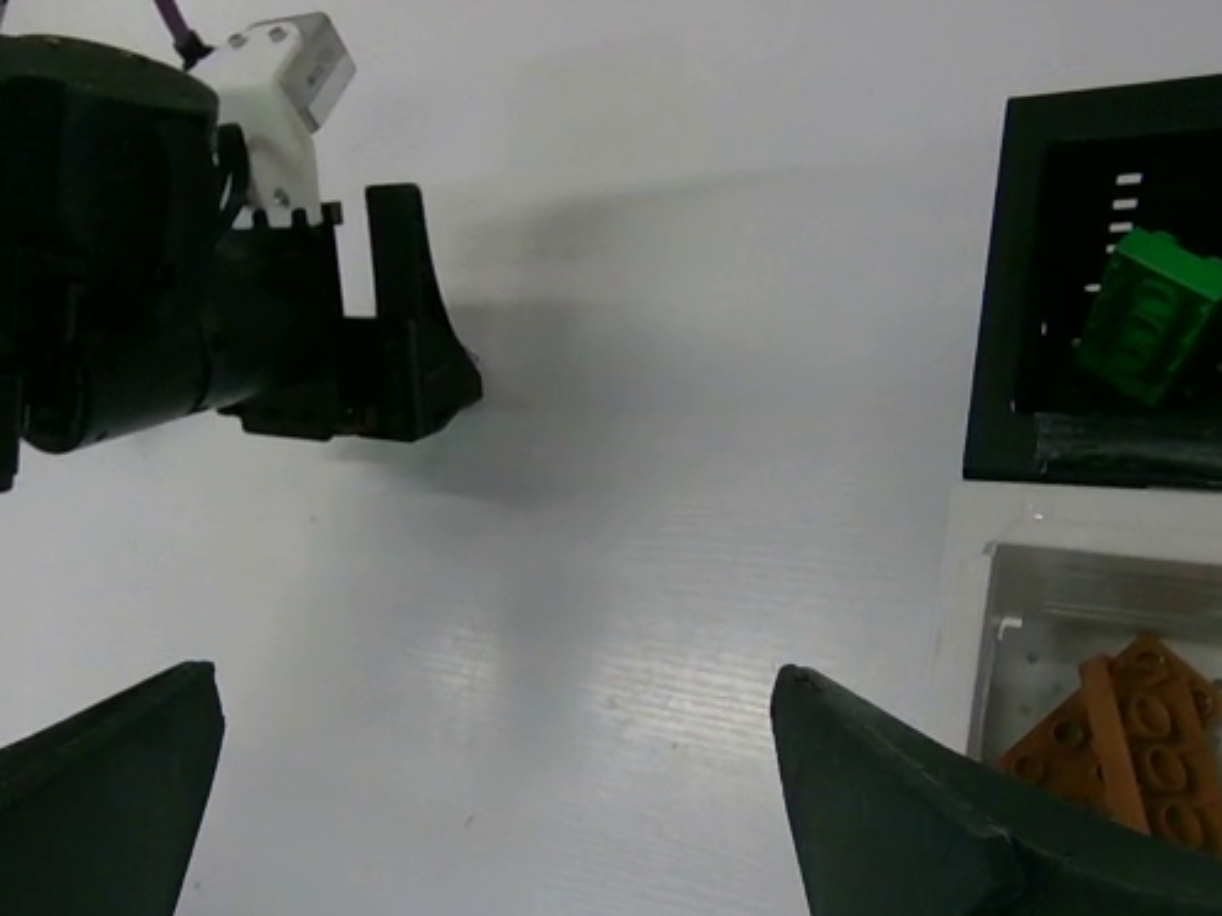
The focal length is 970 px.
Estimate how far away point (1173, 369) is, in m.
0.30
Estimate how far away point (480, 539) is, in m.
0.46
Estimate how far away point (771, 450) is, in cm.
40.4
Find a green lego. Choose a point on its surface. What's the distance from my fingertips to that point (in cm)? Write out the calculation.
Where the fingertips would meet: pixel (492, 688), depth ≈ 14.9 cm
Green lego: pixel (1159, 297), depth ≈ 27.9 cm
Ahead = object depth − fingertip depth = 27.9 − 14.9 = 13.0 cm
Right of the fingertips ≈ 18.9 cm
Down from the fingertips ≈ -9.6 cm
Distance = √(ahead² + right² + down²) = √(13.0² + 18.9² + (-9.6)²) = 24.9 cm
